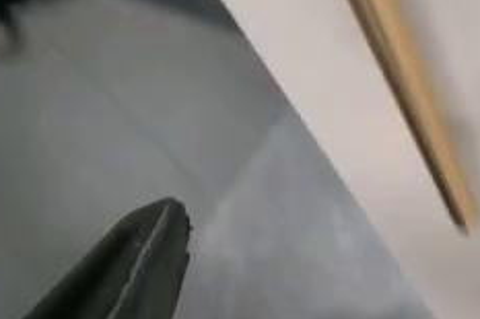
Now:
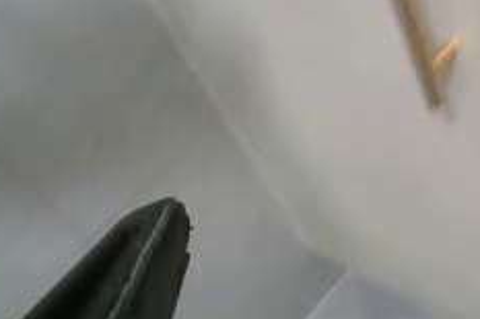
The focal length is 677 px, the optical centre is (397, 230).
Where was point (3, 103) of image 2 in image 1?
out of view
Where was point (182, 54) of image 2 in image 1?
out of view
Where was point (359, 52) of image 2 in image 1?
out of view
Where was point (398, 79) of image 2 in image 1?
out of view
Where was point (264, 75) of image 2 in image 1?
out of view
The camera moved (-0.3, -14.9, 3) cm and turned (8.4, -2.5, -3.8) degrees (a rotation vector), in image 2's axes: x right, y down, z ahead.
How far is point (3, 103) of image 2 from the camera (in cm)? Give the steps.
Same point in image 1: out of view, so can't triangulate
Depth by eye ≈ 60.1 cm
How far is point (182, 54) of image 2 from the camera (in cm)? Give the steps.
Same point in image 1: out of view, so can't triangulate
Depth by eye ≈ 71.4 cm
